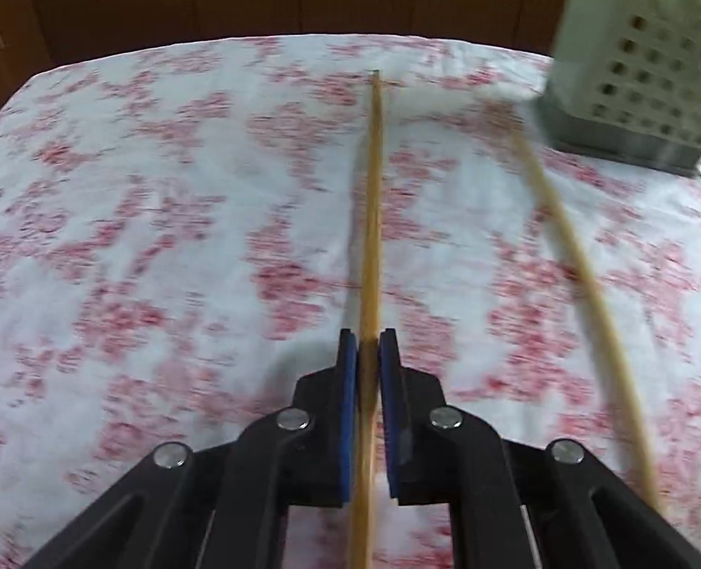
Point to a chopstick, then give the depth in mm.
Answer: (369, 239), 157 mm
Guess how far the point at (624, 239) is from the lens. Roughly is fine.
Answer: 159 mm
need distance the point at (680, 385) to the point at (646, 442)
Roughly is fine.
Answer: 36 mm
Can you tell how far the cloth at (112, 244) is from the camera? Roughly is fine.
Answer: 155 mm
